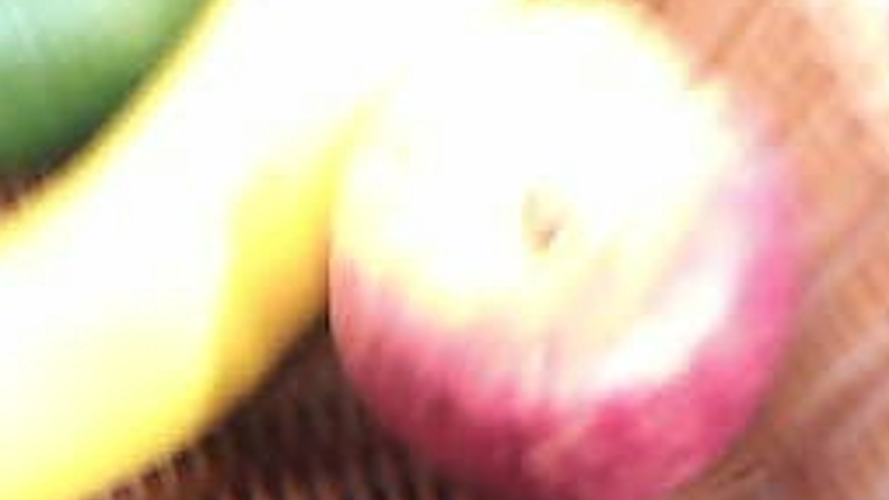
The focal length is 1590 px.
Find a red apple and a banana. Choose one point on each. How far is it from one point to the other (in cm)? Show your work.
Red apple: pixel (565, 218), depth ≈ 21.9 cm
Banana: pixel (82, 333), depth ≈ 22.2 cm
Difference across the image ≈ 6.9 cm
Depth difference = 22.2 − 21.9 = 0.3 cm
Straight-line distance = √(difference across the image² + depth difference²) = √(6.9² + 0.3²) = 6.9 cm
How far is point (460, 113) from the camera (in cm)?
22.3
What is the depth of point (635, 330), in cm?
21.3
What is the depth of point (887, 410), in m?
0.25
